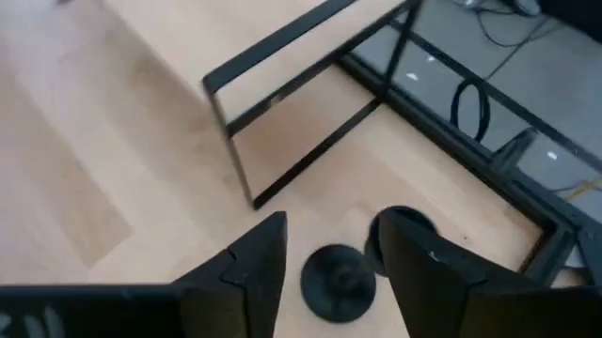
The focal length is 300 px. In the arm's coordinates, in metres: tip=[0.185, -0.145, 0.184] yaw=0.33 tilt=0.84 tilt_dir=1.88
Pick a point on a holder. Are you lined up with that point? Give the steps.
Holder: at (340, 280)
Going straight down, the gripper lands at: (311, 287)
Gap right in the picture ≈ 0.026 m
Gap up in the picture ≈ 0.006 m
Picture right, in the arm's axes = (cos(yaw), sin(yaw)) = (cos(0.33), sin(0.33)) = (0.946, 0.324)
Picture up, in the arm's axes = (-sin(yaw), cos(yaw)) = (-0.324, 0.946)
Move = gap right · picture right + gap up · picture up = 0.026 · (0.946, 0.324) + 0.006 · (-0.324, 0.946) = (0.023, 0.014) m
Goal = tip + move = (0.185, -0.145) + (0.023, 0.014) = (0.208, -0.131) m
Length of the move = √(0.023² + 0.014²) = 0.027 m
Lined up (within 0.02 m)? 0.027 ≥ 0.02, so no
